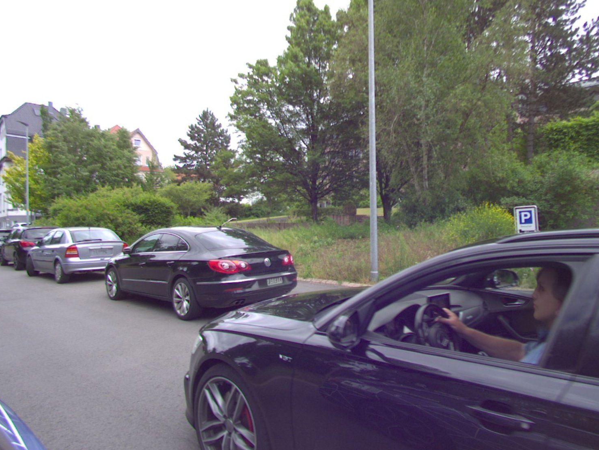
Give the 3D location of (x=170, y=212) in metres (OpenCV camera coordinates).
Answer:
(-7.95, -0.78, 25.87)

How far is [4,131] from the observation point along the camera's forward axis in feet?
177

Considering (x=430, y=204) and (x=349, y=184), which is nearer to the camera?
(x=430, y=204)

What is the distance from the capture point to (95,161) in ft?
119

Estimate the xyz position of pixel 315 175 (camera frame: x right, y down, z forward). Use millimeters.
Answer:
(788, -2251, 19092)

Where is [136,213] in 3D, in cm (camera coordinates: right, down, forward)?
(-962, -68, 2493)

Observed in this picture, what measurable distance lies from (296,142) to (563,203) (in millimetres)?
10650

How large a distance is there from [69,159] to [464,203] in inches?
1296

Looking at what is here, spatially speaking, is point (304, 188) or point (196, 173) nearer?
point (304, 188)

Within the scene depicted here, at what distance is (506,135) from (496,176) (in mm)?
1416

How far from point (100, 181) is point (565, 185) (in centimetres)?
3581

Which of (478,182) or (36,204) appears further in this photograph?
(36,204)

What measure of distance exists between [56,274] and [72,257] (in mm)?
761

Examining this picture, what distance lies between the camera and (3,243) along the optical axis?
15.9 m

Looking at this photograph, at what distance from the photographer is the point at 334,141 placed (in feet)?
62.1

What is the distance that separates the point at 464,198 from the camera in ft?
40.3

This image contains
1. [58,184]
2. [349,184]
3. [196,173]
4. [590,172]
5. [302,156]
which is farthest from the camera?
[196,173]

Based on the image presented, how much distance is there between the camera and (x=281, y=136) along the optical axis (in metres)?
18.9

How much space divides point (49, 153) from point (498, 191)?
117 ft

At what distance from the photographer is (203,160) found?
146 feet

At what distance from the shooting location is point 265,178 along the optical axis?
18833mm

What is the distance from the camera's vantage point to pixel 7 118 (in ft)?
173

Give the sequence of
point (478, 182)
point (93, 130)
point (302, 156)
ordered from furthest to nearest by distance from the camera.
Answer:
point (93, 130), point (302, 156), point (478, 182)
